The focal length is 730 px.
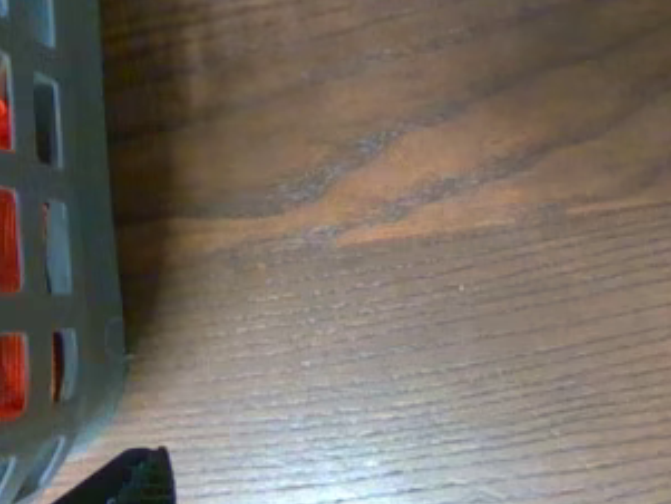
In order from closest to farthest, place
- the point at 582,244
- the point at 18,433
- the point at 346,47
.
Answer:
1. the point at 18,433
2. the point at 582,244
3. the point at 346,47

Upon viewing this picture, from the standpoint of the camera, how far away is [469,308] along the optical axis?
0.746ft

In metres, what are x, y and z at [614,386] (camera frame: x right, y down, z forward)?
(0.086, 0.042, 0.213)

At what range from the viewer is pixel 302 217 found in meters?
0.245

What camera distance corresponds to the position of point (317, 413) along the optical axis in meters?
0.239

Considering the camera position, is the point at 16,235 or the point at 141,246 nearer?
the point at 16,235

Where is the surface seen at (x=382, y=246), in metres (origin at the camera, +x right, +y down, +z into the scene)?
(0.016, -0.002, 0.237)

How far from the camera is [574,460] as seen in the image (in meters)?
0.215

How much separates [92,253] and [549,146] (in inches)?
5.78

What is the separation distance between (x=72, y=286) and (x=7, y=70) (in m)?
0.060

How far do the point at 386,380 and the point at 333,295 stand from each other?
1.28 inches

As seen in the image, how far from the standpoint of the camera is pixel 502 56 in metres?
0.229

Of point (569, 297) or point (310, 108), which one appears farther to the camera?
point (310, 108)

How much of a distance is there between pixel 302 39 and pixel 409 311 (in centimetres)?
9.9

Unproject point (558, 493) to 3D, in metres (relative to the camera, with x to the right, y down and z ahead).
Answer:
(0.069, 0.075, 0.216)

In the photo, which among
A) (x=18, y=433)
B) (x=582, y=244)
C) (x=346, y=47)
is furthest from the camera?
(x=346, y=47)

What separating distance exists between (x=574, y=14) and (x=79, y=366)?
183 mm

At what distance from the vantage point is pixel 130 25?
0.268 meters

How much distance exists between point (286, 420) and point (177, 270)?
0.063 meters

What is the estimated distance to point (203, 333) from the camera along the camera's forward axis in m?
0.252

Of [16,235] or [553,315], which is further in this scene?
[553,315]

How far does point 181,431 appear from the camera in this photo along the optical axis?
252 mm

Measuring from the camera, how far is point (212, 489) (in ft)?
0.812
